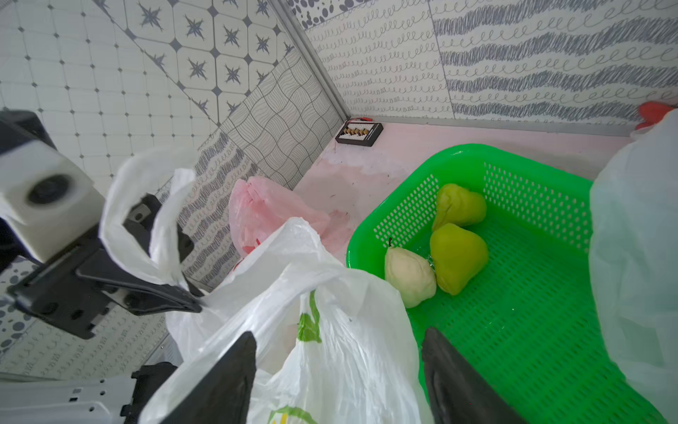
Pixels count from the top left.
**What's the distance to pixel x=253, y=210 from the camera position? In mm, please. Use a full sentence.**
In camera coordinates, pixel x=253, y=210 has a depth of 474 mm.

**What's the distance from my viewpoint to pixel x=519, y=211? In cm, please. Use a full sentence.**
The distance from the camera to pixel x=519, y=211 is 33.6 cm.

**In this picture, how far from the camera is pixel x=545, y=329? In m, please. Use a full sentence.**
The distance from the camera to pixel x=545, y=329 is 0.274 m.

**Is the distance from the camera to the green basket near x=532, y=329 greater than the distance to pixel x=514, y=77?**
no

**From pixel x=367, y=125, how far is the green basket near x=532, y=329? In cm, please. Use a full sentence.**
The straight-line distance between pixel x=367, y=125 and the green basket near x=532, y=329 is 55.5 cm.

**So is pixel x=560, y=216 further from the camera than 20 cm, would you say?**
yes

